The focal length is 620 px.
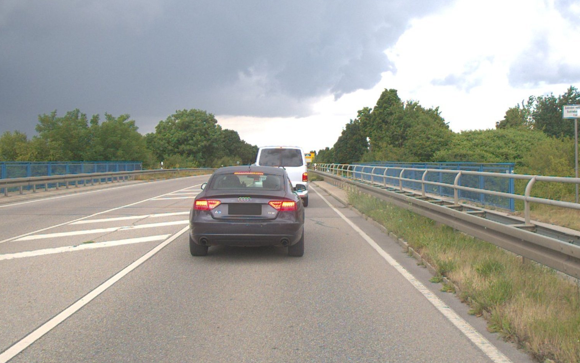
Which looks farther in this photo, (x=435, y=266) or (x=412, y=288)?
(x=435, y=266)

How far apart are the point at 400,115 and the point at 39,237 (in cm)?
4279

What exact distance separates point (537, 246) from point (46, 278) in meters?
5.93

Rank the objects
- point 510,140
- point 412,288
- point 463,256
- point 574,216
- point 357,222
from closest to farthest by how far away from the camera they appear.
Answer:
point 412,288, point 463,256, point 574,216, point 357,222, point 510,140

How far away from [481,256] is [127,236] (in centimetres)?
723

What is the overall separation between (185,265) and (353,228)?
19.3 feet

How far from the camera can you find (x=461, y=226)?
375 inches

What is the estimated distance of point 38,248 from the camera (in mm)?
10668

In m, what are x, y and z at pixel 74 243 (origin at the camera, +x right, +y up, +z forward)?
(-3.90, -1.06, 11.38)

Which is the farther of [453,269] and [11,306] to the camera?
[453,269]

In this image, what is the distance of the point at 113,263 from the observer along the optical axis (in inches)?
364

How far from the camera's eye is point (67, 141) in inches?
1804

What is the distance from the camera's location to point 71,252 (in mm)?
10293

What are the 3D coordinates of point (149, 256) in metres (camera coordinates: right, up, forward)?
(-2.20, -1.13, 9.86)

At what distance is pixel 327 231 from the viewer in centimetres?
1344

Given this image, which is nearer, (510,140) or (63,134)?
(63,134)

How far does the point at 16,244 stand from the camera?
36.6ft

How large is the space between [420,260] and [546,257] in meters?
3.25

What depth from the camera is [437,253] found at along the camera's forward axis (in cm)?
811

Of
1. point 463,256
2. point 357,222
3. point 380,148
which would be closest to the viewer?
point 463,256

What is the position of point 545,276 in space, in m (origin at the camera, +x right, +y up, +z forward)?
(2.83, -1.01, 6.86)

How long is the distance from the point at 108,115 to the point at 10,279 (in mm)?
44100

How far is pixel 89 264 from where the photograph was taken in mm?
9125
